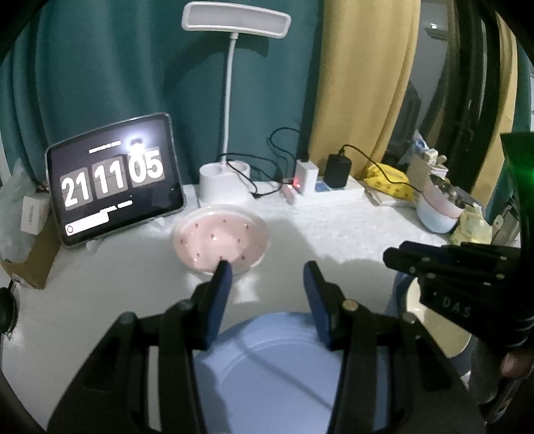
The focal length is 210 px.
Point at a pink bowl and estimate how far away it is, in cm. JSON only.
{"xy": [216, 232], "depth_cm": 29.4}
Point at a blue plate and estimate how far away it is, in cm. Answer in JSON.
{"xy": [267, 376], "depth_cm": 15.7}
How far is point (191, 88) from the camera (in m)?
0.286
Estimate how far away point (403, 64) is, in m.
0.265
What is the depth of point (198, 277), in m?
0.251
